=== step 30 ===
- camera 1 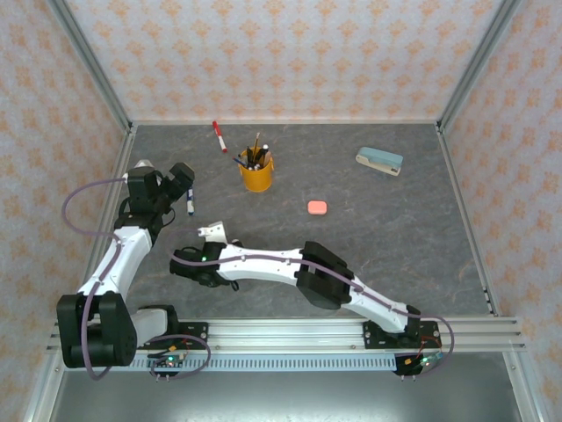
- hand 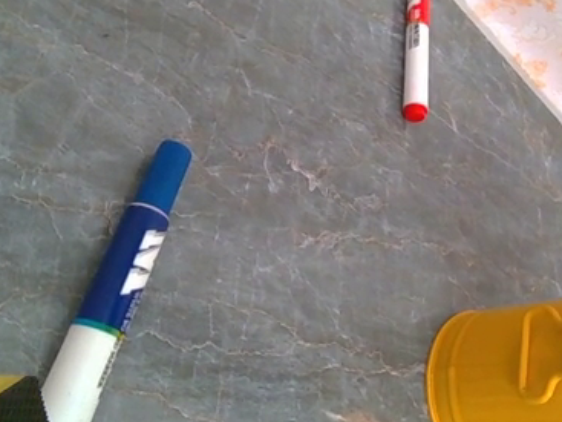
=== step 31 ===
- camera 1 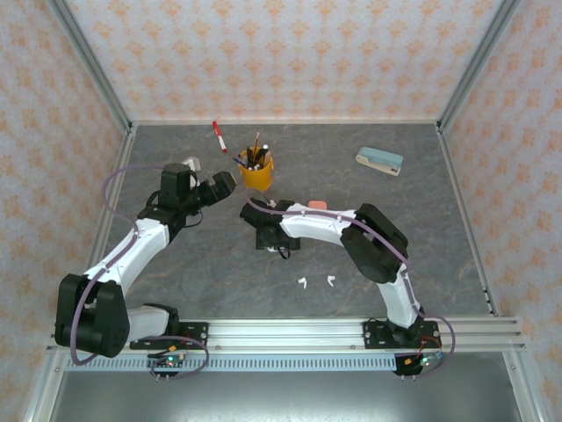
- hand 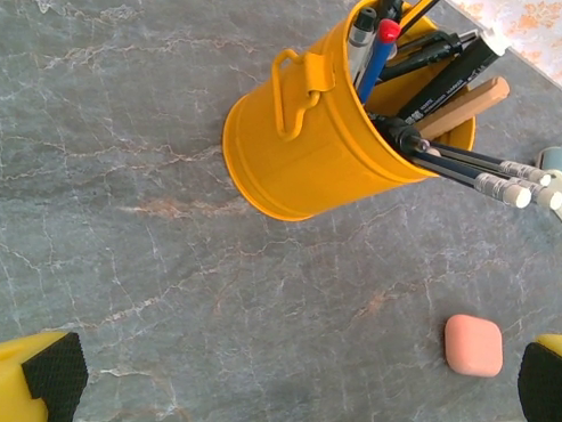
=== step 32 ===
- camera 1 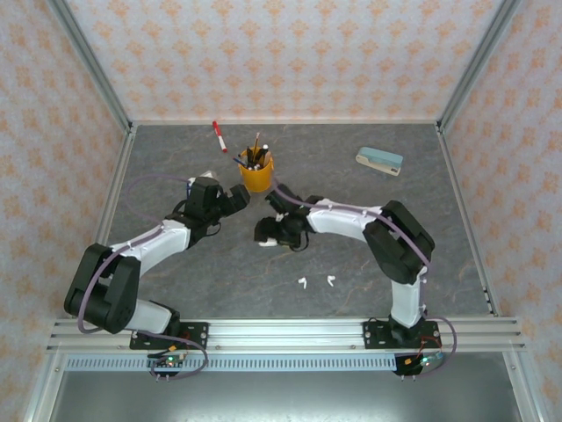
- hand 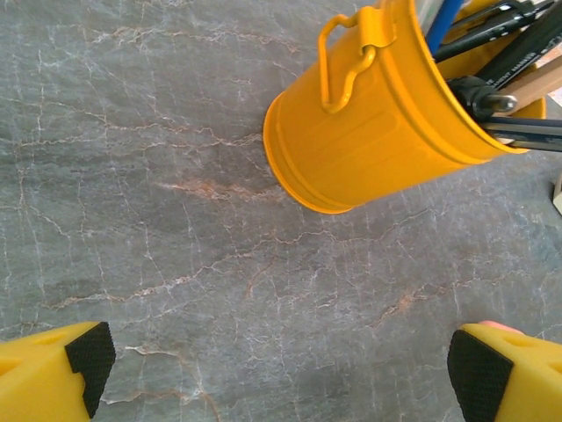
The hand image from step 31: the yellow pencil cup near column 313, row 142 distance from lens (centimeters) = 21.1
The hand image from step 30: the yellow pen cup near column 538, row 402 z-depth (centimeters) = 26.3
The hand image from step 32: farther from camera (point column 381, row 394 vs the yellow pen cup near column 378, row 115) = point column 381, row 394
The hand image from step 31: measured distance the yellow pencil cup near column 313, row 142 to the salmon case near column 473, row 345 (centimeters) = 23.3
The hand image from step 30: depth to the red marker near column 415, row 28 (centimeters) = 38.6
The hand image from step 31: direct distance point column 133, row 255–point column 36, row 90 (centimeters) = 9.4
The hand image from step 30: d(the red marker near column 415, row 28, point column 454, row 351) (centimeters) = 20.6
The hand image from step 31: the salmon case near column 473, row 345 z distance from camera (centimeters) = 34.5
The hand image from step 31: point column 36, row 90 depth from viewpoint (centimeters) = 22.2
